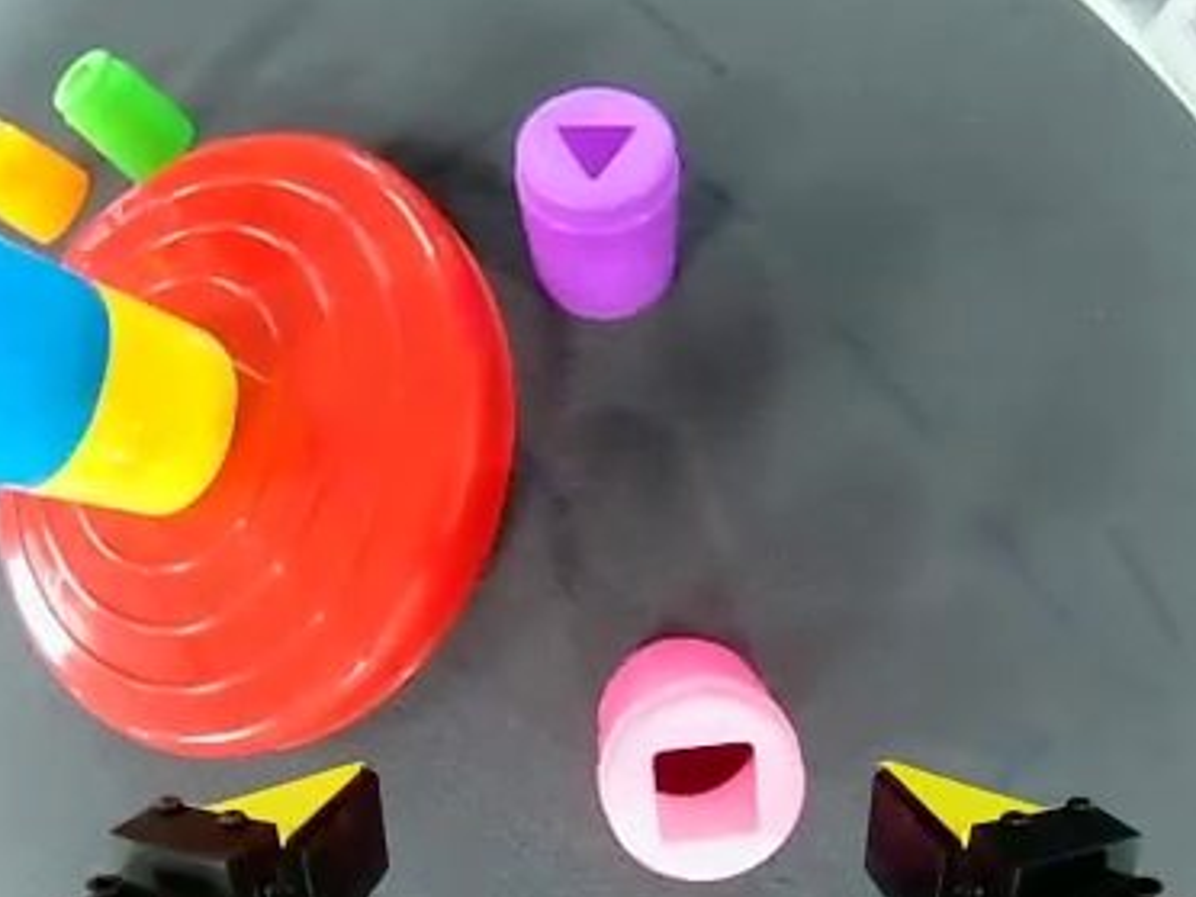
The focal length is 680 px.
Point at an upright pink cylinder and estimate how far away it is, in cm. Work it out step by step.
Location: (696, 757)
Edges: (599, 760), (802, 760)
Span in pixels = 802 - 599 = 203 px
True span ≈ 3.3 cm
Distance = focal length · true span / span in pixels = 680 · 3.3 / 203 = 11.1 cm
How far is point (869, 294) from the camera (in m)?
0.165
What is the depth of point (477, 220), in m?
0.164
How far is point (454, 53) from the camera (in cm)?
16.6
